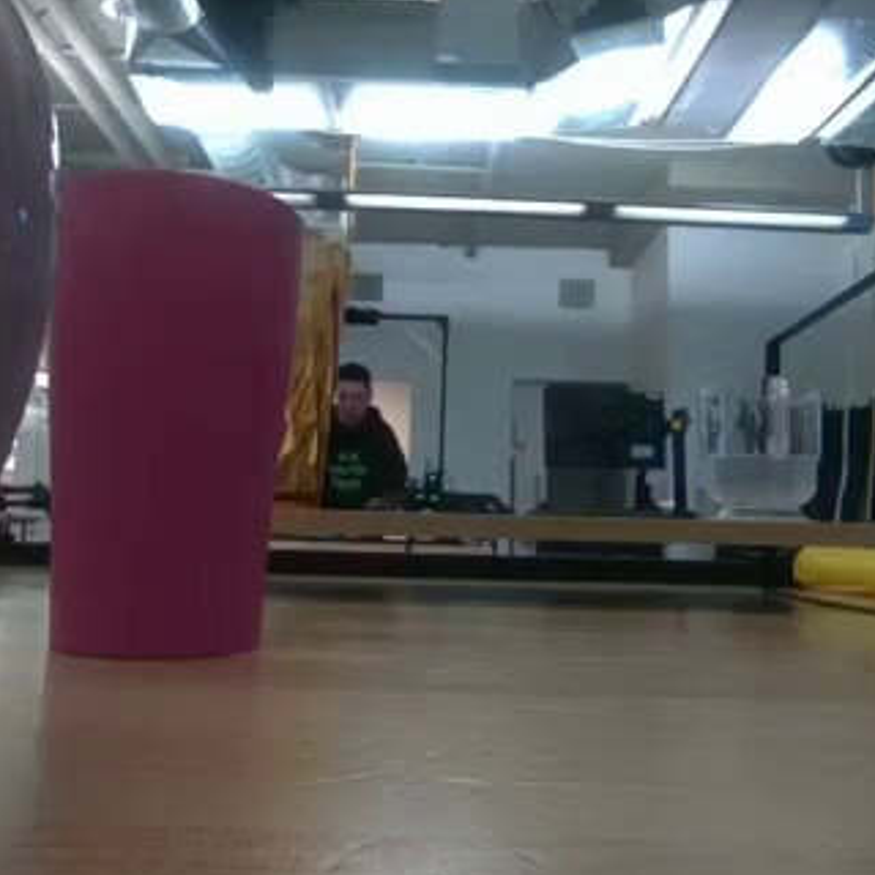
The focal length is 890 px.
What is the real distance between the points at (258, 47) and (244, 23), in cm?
1.3
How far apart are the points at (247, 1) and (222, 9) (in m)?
0.013
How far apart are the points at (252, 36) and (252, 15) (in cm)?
1.0
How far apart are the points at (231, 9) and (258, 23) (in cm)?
1.4
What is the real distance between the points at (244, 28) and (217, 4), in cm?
1.6
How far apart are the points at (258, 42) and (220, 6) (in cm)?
2.4
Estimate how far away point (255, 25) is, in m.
0.439
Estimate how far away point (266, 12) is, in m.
0.465
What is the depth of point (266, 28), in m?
0.464
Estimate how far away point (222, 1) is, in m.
0.434
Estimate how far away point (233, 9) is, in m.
0.436
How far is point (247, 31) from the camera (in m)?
0.439
